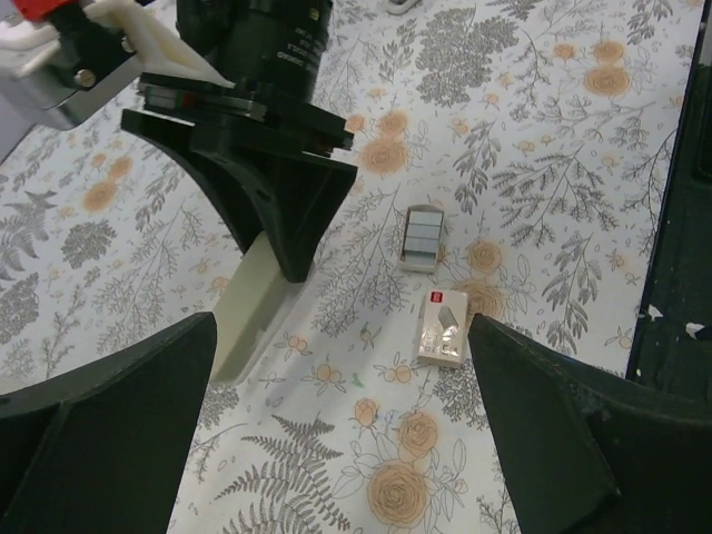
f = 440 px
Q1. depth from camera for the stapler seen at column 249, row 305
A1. Around 26.5 centimeters

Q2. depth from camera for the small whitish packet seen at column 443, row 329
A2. Around 31.2 centimeters

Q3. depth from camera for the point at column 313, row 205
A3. Around 25.2 centimeters

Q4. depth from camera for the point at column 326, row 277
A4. Around 37.2 centimeters

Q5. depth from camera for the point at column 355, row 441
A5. Around 30.8 centimeters

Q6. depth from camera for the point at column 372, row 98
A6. Around 45.8 centimeters

